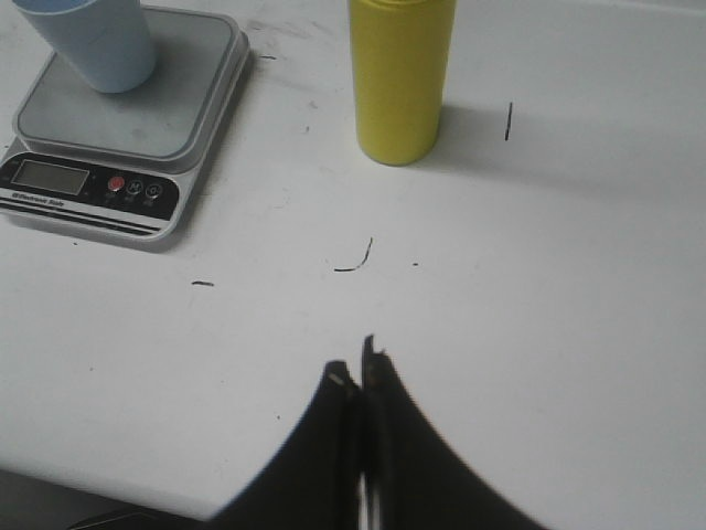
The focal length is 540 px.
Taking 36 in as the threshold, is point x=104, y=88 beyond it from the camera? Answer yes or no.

no

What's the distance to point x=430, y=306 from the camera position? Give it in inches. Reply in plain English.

Point x=430, y=306 sits about 14.3 in away.

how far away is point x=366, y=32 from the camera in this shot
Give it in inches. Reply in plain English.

Estimated at 11.8 in.

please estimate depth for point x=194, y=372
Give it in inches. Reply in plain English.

I'd say 13.8 in.

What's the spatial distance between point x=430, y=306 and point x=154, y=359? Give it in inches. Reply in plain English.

roughly 7.3 in

